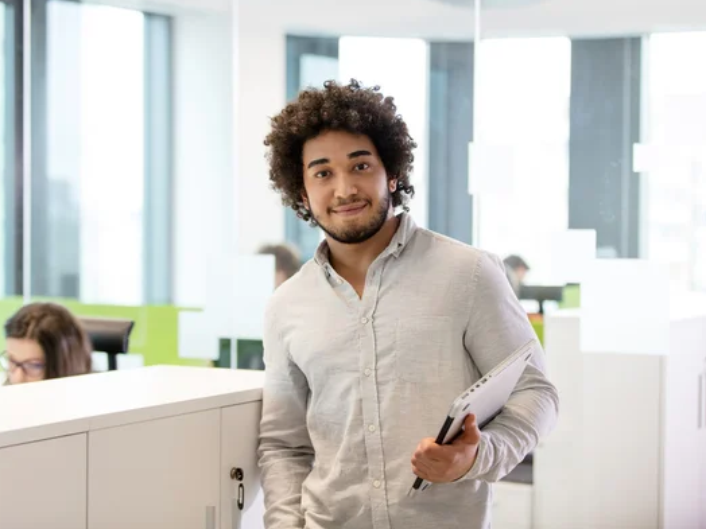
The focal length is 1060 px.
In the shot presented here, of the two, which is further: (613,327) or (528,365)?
(613,327)

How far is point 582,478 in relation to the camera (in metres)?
3.56

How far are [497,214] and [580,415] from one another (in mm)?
793

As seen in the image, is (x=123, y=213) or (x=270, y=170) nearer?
(x=270, y=170)

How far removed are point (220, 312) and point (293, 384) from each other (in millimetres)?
2765

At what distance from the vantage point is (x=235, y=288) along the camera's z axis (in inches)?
177

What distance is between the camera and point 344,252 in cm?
181

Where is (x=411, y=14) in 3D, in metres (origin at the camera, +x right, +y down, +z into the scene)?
(0.23, -0.99, 4.16)

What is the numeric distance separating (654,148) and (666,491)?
3.72ft

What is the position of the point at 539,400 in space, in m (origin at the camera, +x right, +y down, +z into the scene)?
(0.30, 0.22, 1.70)

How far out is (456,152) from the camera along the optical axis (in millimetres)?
4008

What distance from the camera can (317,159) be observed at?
1833 millimetres

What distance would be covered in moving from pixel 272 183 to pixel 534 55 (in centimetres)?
198

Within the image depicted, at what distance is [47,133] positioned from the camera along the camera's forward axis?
16.2ft

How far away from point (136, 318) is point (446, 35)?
1.87 meters

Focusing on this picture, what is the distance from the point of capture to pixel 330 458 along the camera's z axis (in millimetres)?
1747

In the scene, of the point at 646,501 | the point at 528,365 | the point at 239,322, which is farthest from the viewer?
the point at 239,322

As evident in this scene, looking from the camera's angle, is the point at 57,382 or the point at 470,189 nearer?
the point at 57,382

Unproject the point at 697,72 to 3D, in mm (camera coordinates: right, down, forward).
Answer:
(1143, -640, 3509)

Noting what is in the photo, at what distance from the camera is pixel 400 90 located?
4.13 meters

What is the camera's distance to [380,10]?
13.9 ft

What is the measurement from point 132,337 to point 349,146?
3.11 meters

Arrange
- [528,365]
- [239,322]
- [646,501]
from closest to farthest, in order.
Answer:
[528,365] < [646,501] < [239,322]
